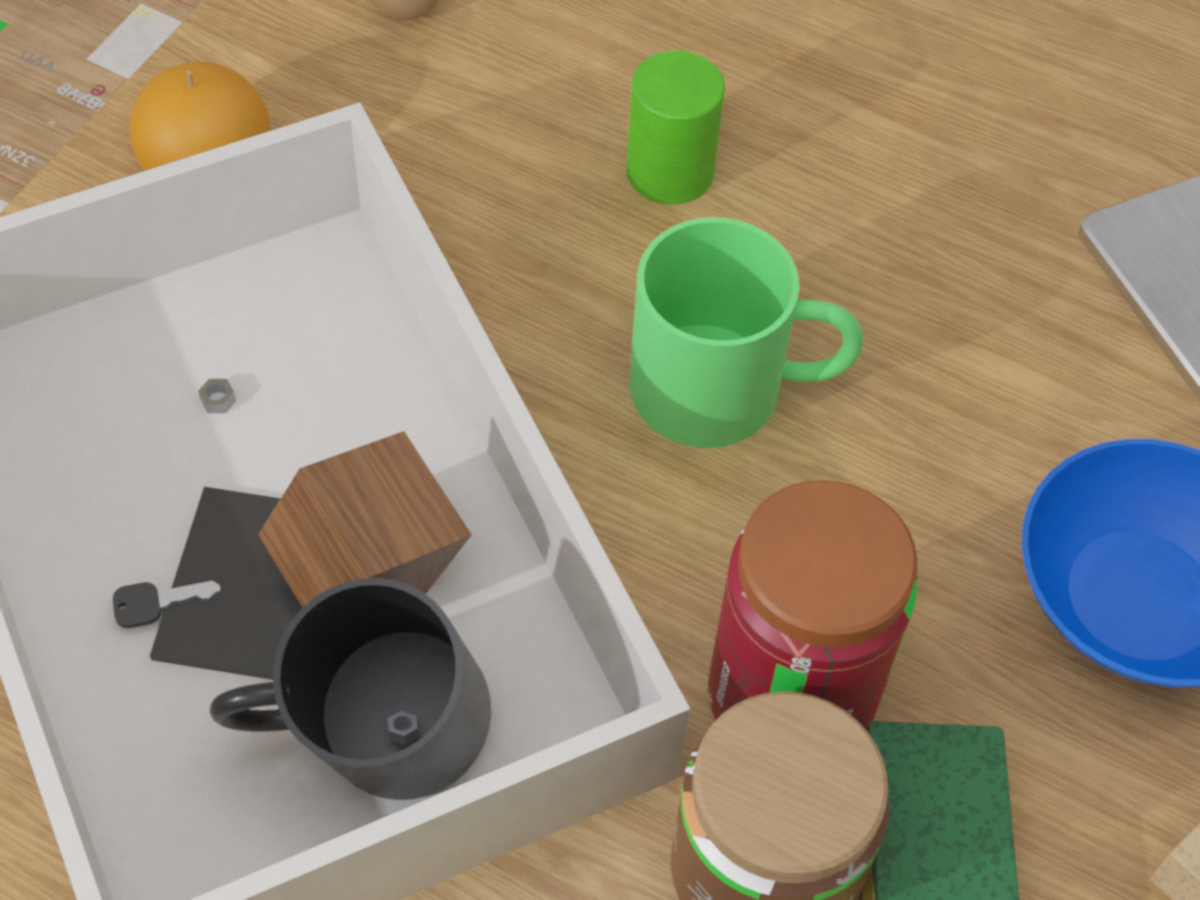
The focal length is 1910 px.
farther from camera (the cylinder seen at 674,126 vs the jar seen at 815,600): The cylinder
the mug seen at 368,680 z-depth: 87.8 centimeters
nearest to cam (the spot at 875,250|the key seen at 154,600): The key seen at 154,600
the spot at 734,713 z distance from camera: 78.4 centimeters
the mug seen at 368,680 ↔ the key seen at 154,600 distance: 11.4 centimeters
